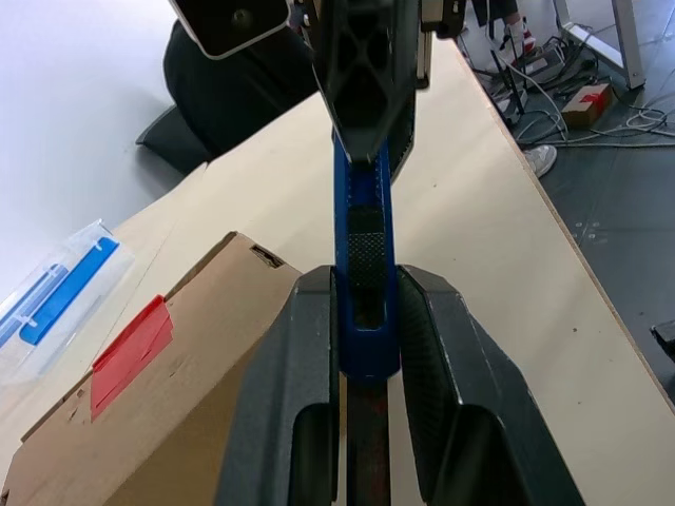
Is distance camera to pixel (54, 382) smaller than 80 centimeters? Yes or no? Answer: Yes.
Where along the depth axis is pixel (463, 109), counting from the camera? Answer: 34.7 centimeters.
Next: pixel (589, 287) or pixel (478, 326), which is closer to the camera? Answer: Pixel (478, 326).
Camera distance of pixel (153, 244)? Answer: 63.1 centimeters.
depth of pixel (87, 427) Answer: 16.8 centimeters.
